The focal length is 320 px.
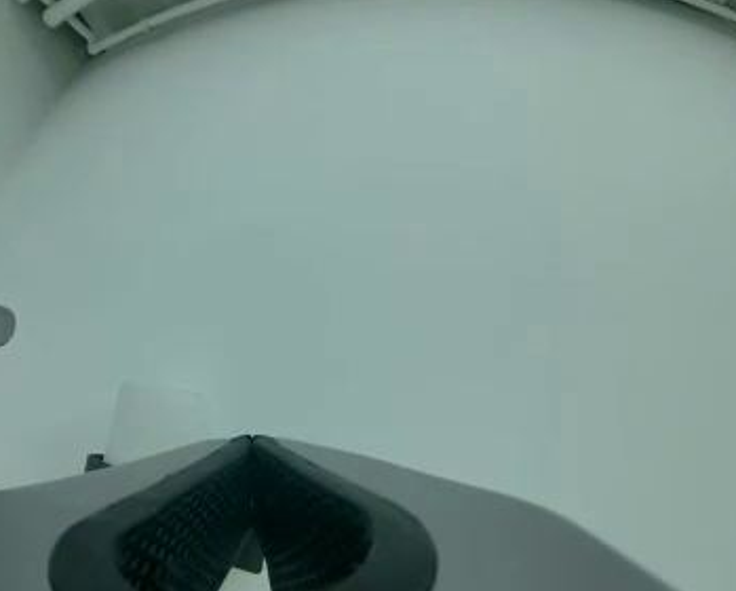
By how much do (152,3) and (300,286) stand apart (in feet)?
5.090

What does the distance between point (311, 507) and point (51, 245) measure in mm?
730

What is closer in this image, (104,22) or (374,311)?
(374,311)

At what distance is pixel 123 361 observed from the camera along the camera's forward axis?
0.339 meters

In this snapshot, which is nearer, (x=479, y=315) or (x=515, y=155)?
(x=479, y=315)

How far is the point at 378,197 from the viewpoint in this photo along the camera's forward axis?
1.447 feet

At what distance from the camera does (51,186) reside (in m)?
0.521

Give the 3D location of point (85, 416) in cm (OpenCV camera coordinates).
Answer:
(-36.1, 17.2, 29.9)

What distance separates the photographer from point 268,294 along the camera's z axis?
380mm

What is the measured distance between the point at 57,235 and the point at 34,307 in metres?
0.175

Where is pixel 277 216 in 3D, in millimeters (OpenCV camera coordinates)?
(-125, -114, 435)

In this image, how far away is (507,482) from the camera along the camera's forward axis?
28.8 centimetres

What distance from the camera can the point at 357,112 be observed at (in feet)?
1.750

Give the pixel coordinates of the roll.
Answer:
(152,421)

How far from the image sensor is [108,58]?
0.865 metres

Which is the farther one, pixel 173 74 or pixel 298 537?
pixel 173 74

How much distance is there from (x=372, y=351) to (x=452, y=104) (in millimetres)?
453

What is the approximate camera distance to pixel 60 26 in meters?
0.689
